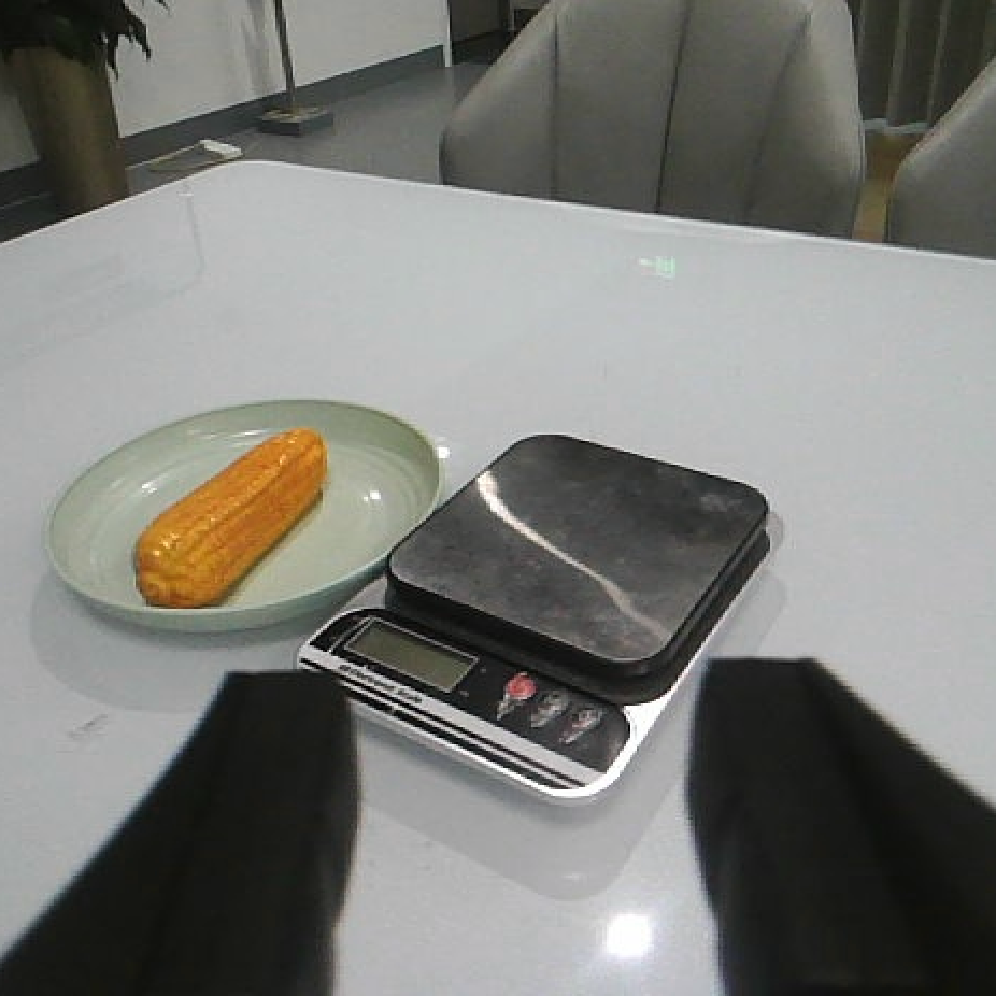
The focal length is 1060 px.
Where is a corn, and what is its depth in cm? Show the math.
Pixel: (209, 538)
Edge pixels: (201, 486), (266, 551)
Apparent size = √((266 − 201)² + (551 − 486)²) = 92 px
Real size ≈ 4.4 cm
Depth = focal length × real size ÷ apparent size = 1060 × 4.4 ÷ 92 = 50.7 cm
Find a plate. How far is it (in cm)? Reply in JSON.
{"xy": [381, 491], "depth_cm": 57.5}
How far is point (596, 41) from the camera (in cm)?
124.9
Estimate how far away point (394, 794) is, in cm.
40.5
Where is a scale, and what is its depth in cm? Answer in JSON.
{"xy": [534, 629], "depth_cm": 42.3}
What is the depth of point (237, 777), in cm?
9.7
